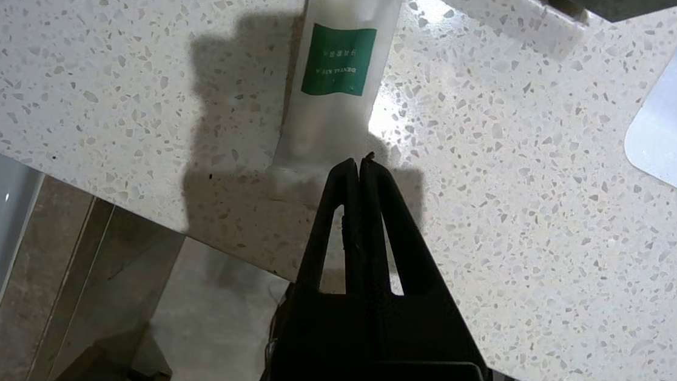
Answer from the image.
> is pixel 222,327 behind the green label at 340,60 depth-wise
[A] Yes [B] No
A
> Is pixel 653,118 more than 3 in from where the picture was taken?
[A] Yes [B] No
A
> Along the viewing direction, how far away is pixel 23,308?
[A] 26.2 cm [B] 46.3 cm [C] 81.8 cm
B
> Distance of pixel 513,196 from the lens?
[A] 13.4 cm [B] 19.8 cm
B
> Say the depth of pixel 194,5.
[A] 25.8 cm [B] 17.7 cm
B
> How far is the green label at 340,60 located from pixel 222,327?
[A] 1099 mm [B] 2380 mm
A
